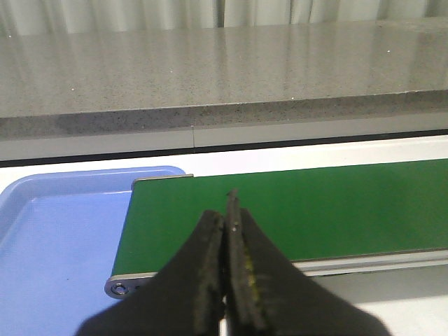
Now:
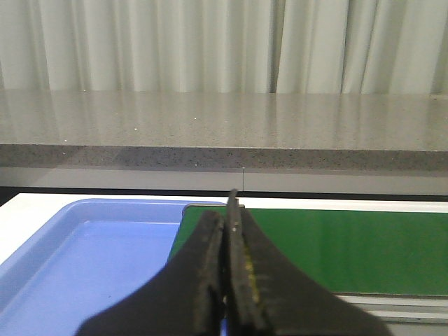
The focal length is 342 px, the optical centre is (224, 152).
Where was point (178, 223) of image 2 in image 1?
[128, 192]
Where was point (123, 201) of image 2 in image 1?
[69, 175]
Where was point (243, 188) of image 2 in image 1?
[193, 145]
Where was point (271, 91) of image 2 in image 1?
[219, 24]
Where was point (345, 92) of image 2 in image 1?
[294, 21]
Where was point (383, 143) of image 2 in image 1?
[327, 88]
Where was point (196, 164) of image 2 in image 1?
[143, 126]
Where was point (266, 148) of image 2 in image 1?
[213, 105]
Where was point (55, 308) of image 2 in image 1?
[14, 298]
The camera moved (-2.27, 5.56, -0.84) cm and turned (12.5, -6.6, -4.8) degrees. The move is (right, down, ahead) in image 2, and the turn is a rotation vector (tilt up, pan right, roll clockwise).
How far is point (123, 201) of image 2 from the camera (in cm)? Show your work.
Match in image 1: (69, 175)
Lens distortion: small
Corrected for the turn = (69, 175) rotated by (-12.5, 6.6, 4.8) degrees = (106, 238)
Parallax in y = 238 - 201 = 37 px
Pixels from centre = 238 - 152 = 86 px
Depth = (focal length × move down - pixels from centre × move ahead) / parallax = (342 × 5.56 - 86 × (-0.84)) / 37 = (1901.52 - (-72.24)) / 37 = 1973.76 / 37 = 53.3 cm
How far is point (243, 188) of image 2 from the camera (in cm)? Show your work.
Match in image 1: (193, 145)
Lens distortion: small
Corrected for the turn = (193, 145) rotated by (-12.5, 6.6, 4.8) degrees = (230, 219)
Parallax in y = 219 - 188 = 31 px
Pixels from centre = 219 - 152 = 67 px
Depth = (focal length × move down - pixels from centre × move ahead) / parallax = (342 × 5.56 - 67 × (-0.84)) / 31 = (1901.52 - (-56.28)) / 31 = 1957.8 / 31 = 63.2 cm
